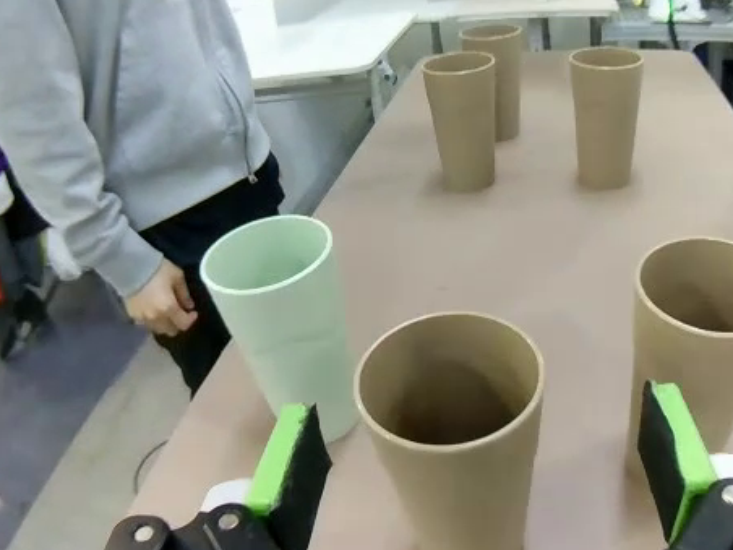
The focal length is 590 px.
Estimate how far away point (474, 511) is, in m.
0.254
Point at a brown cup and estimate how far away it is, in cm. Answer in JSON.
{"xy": [450, 386], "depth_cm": 30.7}
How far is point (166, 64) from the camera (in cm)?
65.3
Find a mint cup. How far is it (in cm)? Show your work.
Position in the image: (310, 359)
Endpoints: (234, 341), (344, 321)
Size in pixels = sqrt((344 - 234)^2 + (341 - 321)^2) = 112 px
True size: about 7.5 cm
Depth = focal length * true size / size in pixels = 590 * 7.5 / 112 = 39.5 cm
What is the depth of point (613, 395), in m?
0.429
